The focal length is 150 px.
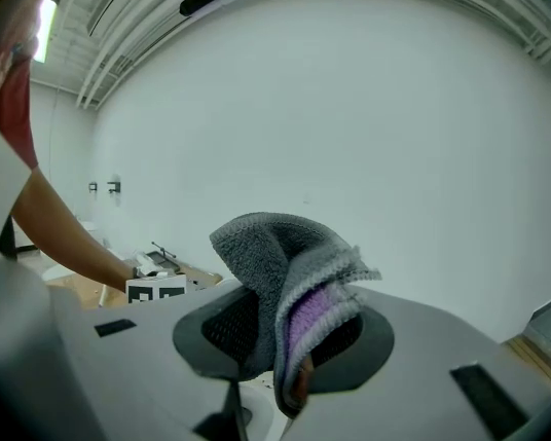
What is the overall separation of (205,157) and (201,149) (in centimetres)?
5.4

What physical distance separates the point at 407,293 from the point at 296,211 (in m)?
0.563

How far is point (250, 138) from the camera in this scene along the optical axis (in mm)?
609

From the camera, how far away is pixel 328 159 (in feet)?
1.701

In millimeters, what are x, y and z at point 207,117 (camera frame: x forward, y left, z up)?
(677, 370, 528)

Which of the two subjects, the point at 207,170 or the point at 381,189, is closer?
the point at 381,189

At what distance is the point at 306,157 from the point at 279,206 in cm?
21.5

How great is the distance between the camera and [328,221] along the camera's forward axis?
0.548m

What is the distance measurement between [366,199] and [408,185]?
171mm

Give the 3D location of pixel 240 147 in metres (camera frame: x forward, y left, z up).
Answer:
(0.630, 0.160, 0.318)

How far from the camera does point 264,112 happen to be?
575mm

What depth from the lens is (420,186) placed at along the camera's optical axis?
0.416m

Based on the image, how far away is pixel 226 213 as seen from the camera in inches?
27.02

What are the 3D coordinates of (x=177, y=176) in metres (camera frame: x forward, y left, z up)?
(0.776, 0.556, 0.236)

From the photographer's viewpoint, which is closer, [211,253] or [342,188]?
[342,188]

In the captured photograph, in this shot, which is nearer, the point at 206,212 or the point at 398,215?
the point at 398,215

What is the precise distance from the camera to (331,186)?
1.733 feet

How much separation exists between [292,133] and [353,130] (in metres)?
0.235

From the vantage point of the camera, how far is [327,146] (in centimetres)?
51.3

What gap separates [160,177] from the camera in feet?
2.735

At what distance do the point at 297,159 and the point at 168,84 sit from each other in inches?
47.81
